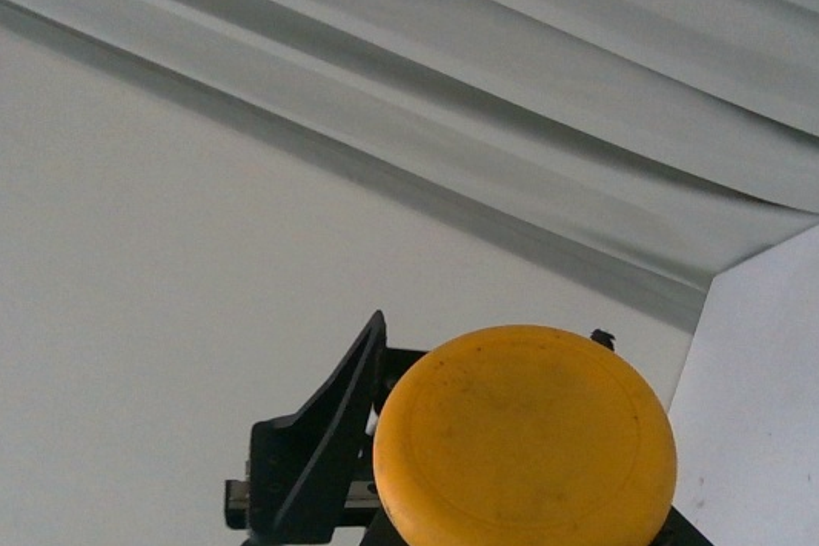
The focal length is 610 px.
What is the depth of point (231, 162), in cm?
81.7
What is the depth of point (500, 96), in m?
0.59
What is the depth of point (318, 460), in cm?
22.6
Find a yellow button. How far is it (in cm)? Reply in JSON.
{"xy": [526, 445], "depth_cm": 7.2}
